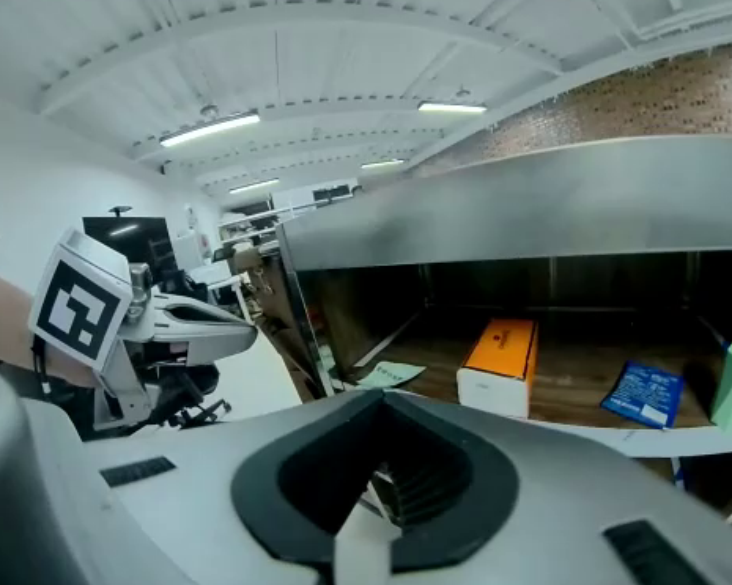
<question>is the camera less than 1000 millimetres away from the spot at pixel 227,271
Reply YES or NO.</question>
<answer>NO</answer>
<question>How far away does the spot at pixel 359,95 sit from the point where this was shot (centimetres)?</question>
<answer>267.3 centimetres</answer>
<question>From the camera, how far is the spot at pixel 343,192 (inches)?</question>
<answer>192.0 inches</answer>
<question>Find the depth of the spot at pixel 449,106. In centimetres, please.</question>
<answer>257.4 centimetres</answer>
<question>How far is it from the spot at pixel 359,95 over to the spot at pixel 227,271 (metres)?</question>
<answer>3.061 metres</answer>
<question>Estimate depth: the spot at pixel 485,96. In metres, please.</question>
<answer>2.804 metres</answer>
